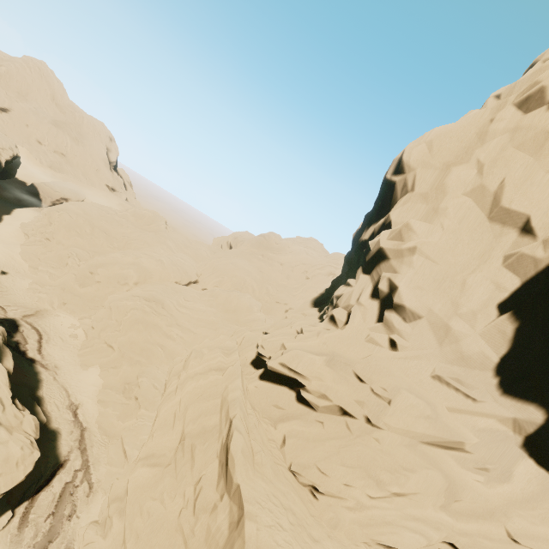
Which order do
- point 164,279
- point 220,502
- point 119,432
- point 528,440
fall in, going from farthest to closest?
point 164,279 > point 119,432 > point 528,440 > point 220,502

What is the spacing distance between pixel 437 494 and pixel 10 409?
25482 millimetres

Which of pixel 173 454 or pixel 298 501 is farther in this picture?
pixel 173 454

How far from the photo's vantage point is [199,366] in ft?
47.8

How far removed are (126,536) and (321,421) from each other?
9.32 meters

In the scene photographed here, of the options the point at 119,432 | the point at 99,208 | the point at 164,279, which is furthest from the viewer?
the point at 99,208

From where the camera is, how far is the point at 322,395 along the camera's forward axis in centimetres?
1180

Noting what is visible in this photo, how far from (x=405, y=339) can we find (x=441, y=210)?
18.2 ft

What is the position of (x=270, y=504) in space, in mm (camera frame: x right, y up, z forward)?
(-121, -7224, 8609)

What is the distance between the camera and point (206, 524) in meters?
9.80

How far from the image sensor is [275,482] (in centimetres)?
983

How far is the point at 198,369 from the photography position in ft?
47.6

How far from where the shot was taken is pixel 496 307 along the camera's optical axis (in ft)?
33.8

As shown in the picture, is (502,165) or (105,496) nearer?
(502,165)

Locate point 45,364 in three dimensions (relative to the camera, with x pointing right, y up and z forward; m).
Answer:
(-24.20, -9.49, 29.06)

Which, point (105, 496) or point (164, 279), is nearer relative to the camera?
point (105, 496)

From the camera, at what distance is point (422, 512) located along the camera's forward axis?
1087 cm

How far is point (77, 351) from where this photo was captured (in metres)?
32.4

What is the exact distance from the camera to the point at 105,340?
3188cm

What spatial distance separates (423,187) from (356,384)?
8.96 metres

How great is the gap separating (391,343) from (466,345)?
2763 millimetres

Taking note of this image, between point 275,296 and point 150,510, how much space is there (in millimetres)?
35174

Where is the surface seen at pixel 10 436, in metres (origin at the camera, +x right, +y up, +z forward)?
(-16.55, -10.14, 17.22)
